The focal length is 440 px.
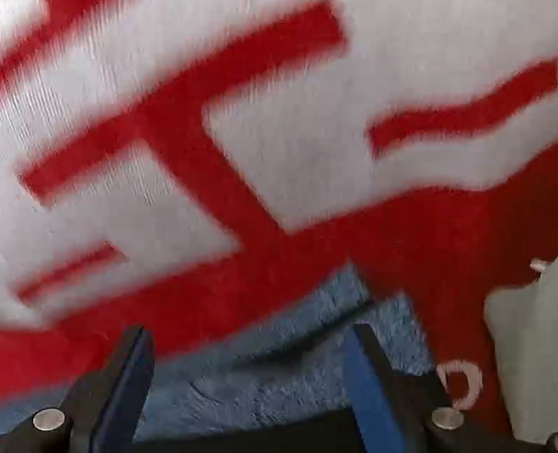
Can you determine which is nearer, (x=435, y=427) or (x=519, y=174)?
(x=435, y=427)

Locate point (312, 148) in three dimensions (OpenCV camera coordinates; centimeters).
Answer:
(1.0, -2.3, 12.6)

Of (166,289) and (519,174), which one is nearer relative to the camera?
(519,174)

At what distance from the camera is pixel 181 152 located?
0.404 ft

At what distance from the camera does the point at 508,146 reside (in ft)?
0.428

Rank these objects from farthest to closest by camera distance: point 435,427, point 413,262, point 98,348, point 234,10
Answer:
point 98,348 → point 413,262 → point 234,10 → point 435,427

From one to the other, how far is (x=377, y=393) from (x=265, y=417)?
0.471 feet

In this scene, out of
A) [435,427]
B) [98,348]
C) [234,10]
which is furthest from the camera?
[98,348]

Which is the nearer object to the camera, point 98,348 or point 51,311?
point 51,311

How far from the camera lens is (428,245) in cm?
17.2

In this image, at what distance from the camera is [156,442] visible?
0.727 feet

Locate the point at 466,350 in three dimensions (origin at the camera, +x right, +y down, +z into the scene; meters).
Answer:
(0.089, 0.058, 0.185)

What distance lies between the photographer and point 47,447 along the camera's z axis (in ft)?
0.198

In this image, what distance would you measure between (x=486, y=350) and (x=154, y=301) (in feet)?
0.521

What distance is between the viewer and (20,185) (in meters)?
0.124

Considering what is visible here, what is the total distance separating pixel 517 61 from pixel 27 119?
0.142 meters

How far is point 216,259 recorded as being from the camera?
0.560 ft

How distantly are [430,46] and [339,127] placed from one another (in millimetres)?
35

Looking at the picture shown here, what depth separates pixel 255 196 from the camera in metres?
0.141

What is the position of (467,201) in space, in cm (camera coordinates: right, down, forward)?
(7.1, -0.9, 15.2)

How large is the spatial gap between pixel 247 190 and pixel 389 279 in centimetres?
8.5

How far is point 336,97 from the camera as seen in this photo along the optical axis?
113 millimetres
